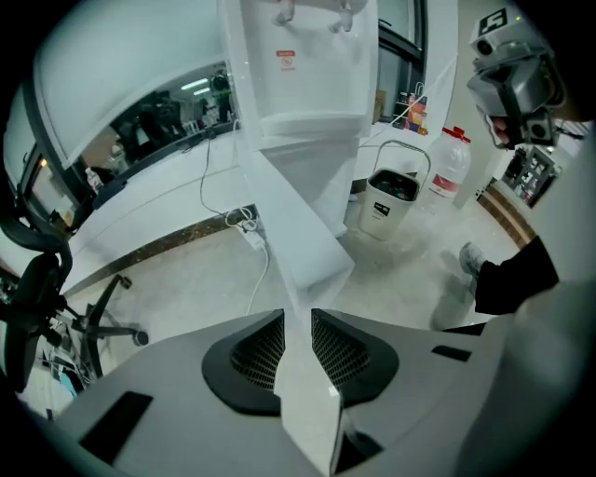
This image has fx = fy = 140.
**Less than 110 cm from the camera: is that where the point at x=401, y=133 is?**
yes

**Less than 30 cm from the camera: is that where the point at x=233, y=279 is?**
no

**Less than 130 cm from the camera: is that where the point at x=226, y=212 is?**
yes

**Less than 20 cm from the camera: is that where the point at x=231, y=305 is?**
no

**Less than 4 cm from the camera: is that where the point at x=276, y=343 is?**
no

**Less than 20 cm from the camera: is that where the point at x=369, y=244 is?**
no

